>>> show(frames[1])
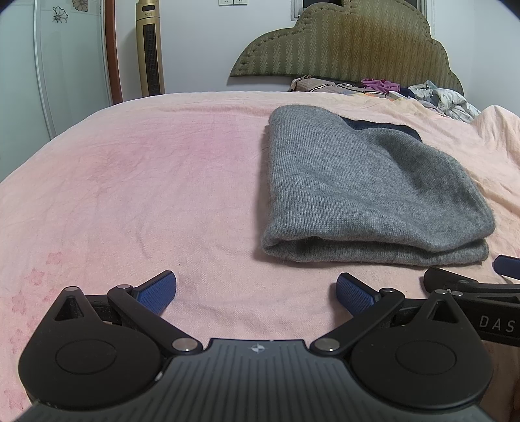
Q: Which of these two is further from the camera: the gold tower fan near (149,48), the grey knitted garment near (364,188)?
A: The gold tower fan.
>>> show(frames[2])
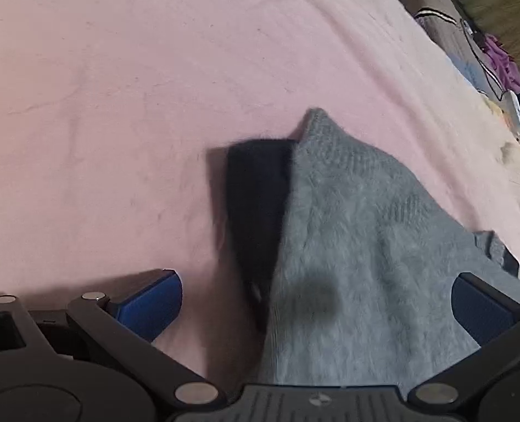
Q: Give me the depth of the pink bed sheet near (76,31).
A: 162 millimetres.
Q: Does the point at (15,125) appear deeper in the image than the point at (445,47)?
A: No.
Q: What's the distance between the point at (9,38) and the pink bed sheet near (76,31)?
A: 35 millimetres.
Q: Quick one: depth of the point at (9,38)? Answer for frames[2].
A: 137 millimetres.
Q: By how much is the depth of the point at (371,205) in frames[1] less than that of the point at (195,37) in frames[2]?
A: 81 millimetres.
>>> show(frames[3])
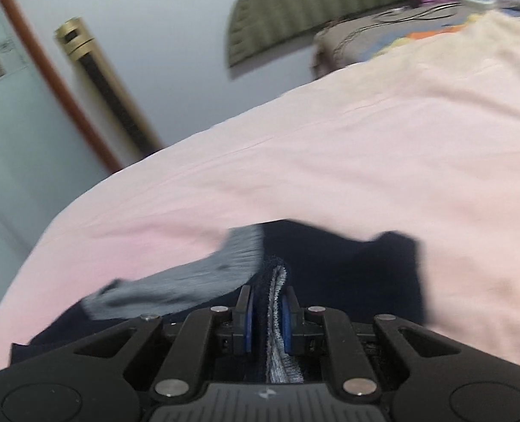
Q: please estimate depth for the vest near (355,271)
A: 193 millimetres.
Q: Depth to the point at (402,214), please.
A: 234 millimetres.
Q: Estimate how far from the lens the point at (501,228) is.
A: 173 millimetres.
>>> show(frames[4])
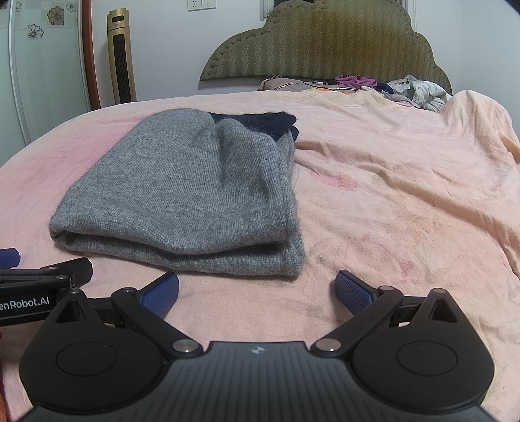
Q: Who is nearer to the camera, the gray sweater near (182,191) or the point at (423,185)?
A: The gray sweater near (182,191).
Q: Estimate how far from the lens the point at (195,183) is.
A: 177 millimetres.
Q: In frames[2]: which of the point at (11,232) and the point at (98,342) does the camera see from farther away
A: The point at (11,232).
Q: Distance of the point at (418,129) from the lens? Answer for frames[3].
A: 306 millimetres.
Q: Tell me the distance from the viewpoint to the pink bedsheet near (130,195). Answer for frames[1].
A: 218 millimetres.
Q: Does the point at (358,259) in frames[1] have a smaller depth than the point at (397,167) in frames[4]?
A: Yes.
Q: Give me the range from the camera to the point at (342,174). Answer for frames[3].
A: 311 millimetres.
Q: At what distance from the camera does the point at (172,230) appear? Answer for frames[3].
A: 379 millimetres.
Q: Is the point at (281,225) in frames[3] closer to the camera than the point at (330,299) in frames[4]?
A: No.
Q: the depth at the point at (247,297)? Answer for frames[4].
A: 123 millimetres.
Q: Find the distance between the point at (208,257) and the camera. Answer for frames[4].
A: 129 millimetres.
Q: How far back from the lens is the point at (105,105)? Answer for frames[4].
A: 1307 millimetres.
